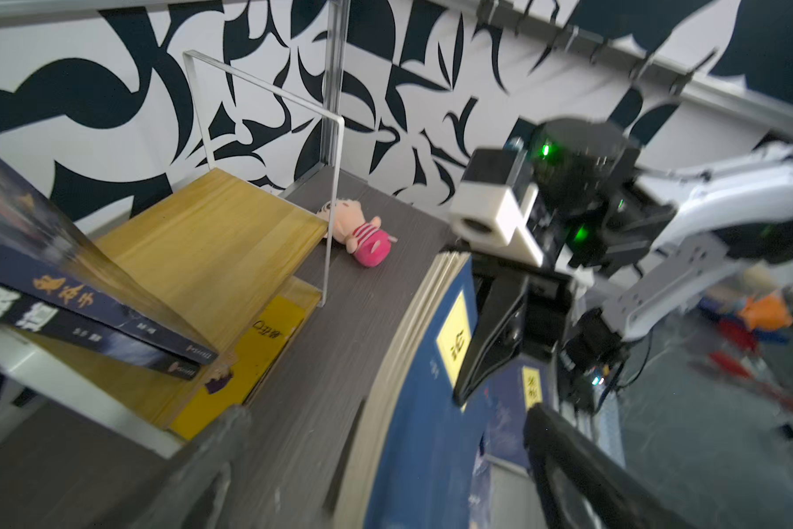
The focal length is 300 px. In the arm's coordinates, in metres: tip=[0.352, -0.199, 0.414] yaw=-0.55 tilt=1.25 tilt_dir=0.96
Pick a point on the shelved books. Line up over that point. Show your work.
Shelved books: at (57, 293)
Spot straight below the gripper: (376, 436)
Gap right in the image ≈ -0.144 m
Gap up in the image ≈ 0.053 m
Image right, in the arm's axes = (cos(yaw), sin(yaw)) = (cos(-0.55), sin(-0.55)) = (0.853, -0.523)
Image up, in the arm's axes = (-sin(yaw), cos(yaw)) = (0.523, 0.853)
Move = gap right × image right + gap up × image up = -0.144 × (0.853, -0.523) + 0.053 × (0.523, 0.853) = (-0.095, 0.121) m
Target = tip + move = (0.352, -0.199) + (-0.095, 0.121) = (0.257, -0.078) m
Distance to move = √((-0.095)² + 0.121²) = 0.154 m
Lined up before moving (within 0.02 m)? 0.154 ≥ 0.02, so no
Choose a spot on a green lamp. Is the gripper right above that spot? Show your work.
Green lamp: at (545, 149)
Spot straight below the gripper: (376, 436)
Gap right in the image ≈ 0.119 m
Gap up in the image ≈ 0.176 m
Image right, in the arm's axes = (cos(yaw), sin(yaw)) = (cos(-0.55), sin(-0.55)) = (0.853, -0.523)
Image up, in the arm's axes = (-sin(yaw), cos(yaw)) = (0.523, 0.853)
Move = gap right × image right + gap up × image up = 0.119 × (0.853, -0.523) + 0.176 × (0.523, 0.853) = (0.194, 0.088) m
Target = tip + move = (0.352, -0.199) + (0.194, 0.088) = (0.546, -0.111) m
Distance to move = √(0.194² + 0.088²) = 0.213 m
Lined up (within 0.02 m)? 0.213 ≥ 0.02, so no
